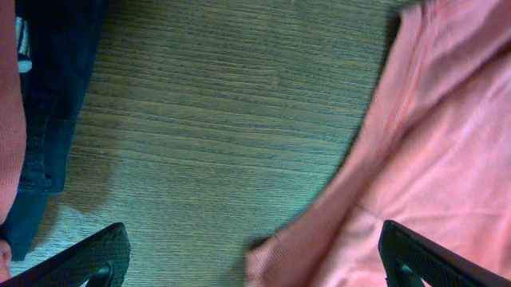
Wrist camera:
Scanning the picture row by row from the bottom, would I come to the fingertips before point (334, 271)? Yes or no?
No
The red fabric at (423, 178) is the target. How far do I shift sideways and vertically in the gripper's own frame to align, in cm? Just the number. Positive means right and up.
11.4, -2.5
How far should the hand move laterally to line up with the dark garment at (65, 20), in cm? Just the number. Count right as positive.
-8.2
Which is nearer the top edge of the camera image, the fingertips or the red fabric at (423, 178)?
The red fabric at (423, 178)
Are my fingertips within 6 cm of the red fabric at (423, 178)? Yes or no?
No
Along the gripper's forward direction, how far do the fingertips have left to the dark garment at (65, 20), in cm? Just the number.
5.2
